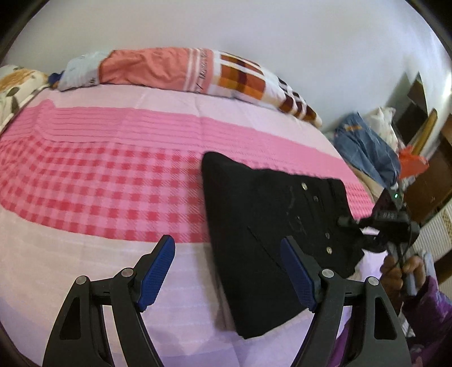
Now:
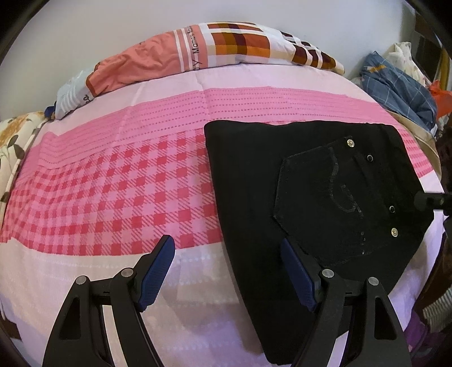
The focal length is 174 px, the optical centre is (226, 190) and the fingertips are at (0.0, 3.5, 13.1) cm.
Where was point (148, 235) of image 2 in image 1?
[141, 227]
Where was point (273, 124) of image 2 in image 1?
[251, 165]
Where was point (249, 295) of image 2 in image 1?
[229, 287]
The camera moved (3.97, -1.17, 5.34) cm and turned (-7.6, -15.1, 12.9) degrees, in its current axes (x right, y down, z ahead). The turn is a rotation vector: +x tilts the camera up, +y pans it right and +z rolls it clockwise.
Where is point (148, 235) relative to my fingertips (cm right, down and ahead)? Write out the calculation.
In image 1: (141, 227)
Lens distortion: significant, but it mostly cancels in the depth
Without the rotation = (141, 227) rotated by (7.6, 15.1, -12.9) degrees = (200, 213)
Disparity in x = 200 - 148 = 52 px
Pixels from centre = 200 - 226 = -26 px
Depth = (focal length · move right - pixels from centre · move ahead) / disparity = (174 · 3.97 - (-26) · 5.34) / 52 = (690.78 - (-138.84)) / 52 = 829.62 / 52 = 16.0 cm
Right of the camera ≈ -7.9 cm
Down from the camera ≈ 4.6 cm
Offset = (right, down, depth) - fingertips = (-7.9, 4.6, 16.0) - (0.0, 3.5, 13.1) = (-7.9, 1.1, 2.9) cm
Between the fingers? no
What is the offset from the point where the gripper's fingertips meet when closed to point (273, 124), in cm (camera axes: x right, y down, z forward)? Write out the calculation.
In image 1: (251, 165)
Lens distortion: too large to triangulate
Depth ≈ 25.5 cm
Right of the camera ≈ 7.4 cm
Down from the camera ≈ -10.5 cm
Offset = (right, down, depth) - fingertips = (7.4, -10.5, 25.5) - (0.0, 3.5, 13.1) = (7.4, -14.0, 12.4) cm
Between the fingers? no
